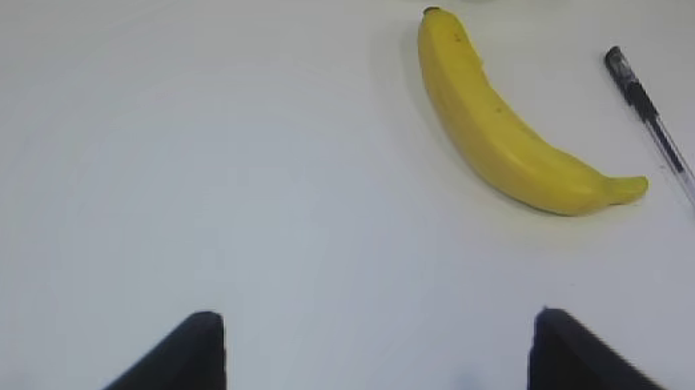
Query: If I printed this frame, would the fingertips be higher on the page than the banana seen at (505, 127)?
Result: no
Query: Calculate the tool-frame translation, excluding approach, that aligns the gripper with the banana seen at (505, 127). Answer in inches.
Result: 3.1 in right, 1.4 in down
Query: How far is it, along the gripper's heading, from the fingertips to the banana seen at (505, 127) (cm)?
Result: about 27.6 cm
